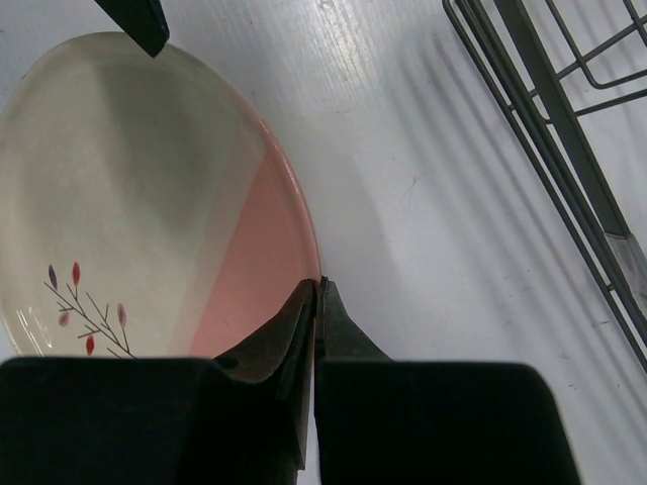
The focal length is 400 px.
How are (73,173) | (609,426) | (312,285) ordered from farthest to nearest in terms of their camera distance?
(609,426) > (73,173) > (312,285)

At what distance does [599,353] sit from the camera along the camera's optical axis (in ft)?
0.783

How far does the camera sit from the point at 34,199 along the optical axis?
206mm

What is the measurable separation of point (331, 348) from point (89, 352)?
187 mm

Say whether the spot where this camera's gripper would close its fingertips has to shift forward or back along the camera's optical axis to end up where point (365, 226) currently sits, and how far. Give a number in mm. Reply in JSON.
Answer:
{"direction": "forward", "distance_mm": 78}

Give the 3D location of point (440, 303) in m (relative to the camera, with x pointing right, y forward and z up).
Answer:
(0.064, 0.235, -0.038)

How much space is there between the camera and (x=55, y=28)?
0.693ft

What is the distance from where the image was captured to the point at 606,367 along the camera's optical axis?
240mm

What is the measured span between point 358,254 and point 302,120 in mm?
81

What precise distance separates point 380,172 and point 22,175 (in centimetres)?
19.0

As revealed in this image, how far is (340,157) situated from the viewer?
221mm

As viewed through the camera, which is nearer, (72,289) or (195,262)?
(195,262)

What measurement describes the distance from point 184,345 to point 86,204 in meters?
0.086

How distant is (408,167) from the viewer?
22.1 centimetres

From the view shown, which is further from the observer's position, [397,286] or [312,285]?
[397,286]

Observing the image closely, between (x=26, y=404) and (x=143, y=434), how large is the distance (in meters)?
0.010

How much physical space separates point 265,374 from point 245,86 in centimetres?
18.7

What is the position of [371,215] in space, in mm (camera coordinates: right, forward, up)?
(23, 226, 14)

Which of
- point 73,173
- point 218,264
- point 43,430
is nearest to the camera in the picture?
point 43,430

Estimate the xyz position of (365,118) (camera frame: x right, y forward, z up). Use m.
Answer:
(0.019, 0.217, 0.066)

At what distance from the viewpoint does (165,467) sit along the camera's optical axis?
0.097ft

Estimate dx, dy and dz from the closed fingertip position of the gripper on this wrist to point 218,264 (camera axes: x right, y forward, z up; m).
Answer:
(-0.043, 0.022, 0.008)

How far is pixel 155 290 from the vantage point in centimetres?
18.8

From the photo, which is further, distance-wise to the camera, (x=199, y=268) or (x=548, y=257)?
(x=548, y=257)

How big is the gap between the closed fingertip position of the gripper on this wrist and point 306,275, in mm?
7

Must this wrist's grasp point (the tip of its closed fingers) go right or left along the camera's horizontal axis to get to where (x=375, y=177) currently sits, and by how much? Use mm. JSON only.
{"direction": "right", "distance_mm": 30}

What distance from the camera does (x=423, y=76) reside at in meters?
0.212
